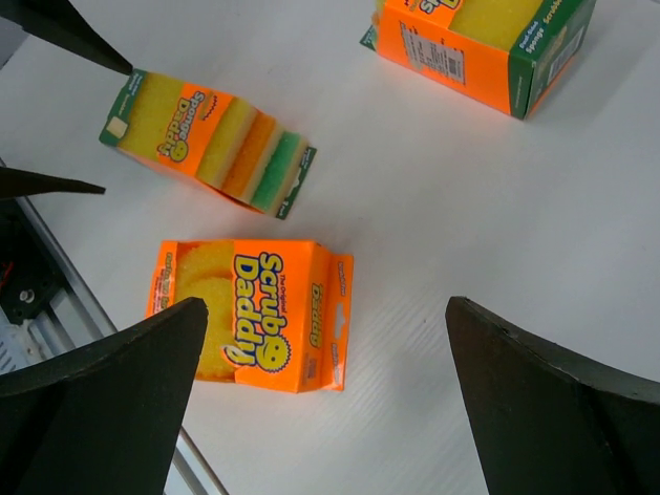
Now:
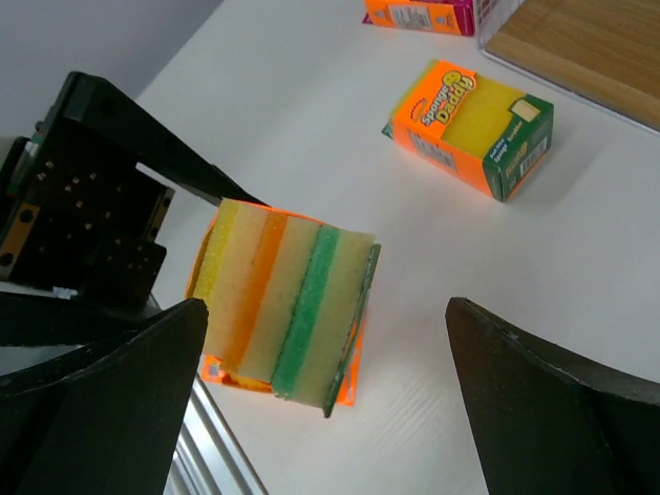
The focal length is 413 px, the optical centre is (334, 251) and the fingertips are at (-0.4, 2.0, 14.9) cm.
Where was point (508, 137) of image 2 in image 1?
[544, 19]
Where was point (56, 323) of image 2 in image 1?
out of view
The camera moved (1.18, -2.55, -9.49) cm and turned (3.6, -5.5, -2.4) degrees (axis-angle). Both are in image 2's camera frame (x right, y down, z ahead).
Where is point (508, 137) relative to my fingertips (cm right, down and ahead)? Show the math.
In image 1: (544, 19)
Lens distortion: small
Without the rotation = (544, 19) rotated by (-3.6, 5.5, 2.4) degrees = (598, 50)
Shift in x = 598 − 508 = 90 px
Pixels from centre = 598 − 334 = 264 px
Depth = (focal length × move right − pixels from centre × move ahead) / shift = (413 × 1.18 − 264 × (-9.49)) / 90 = (487.34 − (-2505.36)) / 90 = 2992.7 / 90 = 33.3 cm
Right of the camera = (x − centre x) × depth / focal length = (508 − 334) × 33.3 / 413 = 14.0 cm
Down from the camera = (y − centre y) × depth / focal length = (137 − 251) × 33.3 / 413 = -9.2 cm
Offset = (right, down, depth) − fingertips = (14.0, -9.2, 33.3) − (-0.4, 2.0, 14.9) = (14.4, -11.2, 18.4) cm
Between the fingers? no
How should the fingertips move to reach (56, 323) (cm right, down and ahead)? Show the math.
In image 1: out of view, so can't triangulate
Depth by eye ≈ 17.6 cm
Right of the camera ≈ -12.1 cm
Down from the camera ≈ 3.1 cm
Offset = (right, down, depth) − fingertips = (-12.1, 3.1, 17.6) − (-0.4, 2.0, 14.9) = (-11.7, 1.1, 2.7) cm
Between the fingers? no
